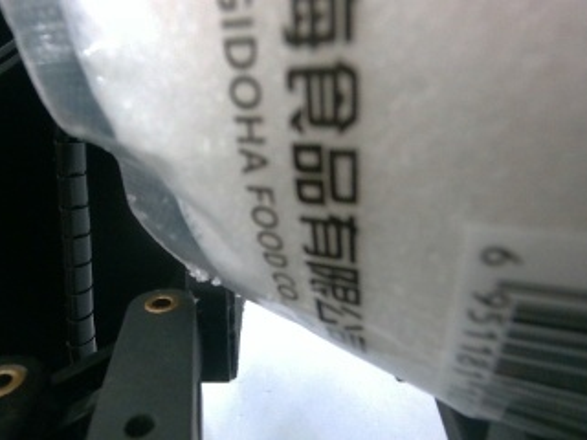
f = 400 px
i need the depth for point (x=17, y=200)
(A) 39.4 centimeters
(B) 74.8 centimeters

B

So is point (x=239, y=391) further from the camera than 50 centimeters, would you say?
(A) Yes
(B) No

B

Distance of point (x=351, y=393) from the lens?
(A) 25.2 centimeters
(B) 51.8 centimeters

A

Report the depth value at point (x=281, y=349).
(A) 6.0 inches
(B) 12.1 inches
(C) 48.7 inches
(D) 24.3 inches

B

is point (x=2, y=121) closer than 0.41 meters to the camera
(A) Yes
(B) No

B

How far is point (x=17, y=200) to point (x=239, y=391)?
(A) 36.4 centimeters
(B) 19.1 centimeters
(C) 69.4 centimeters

C

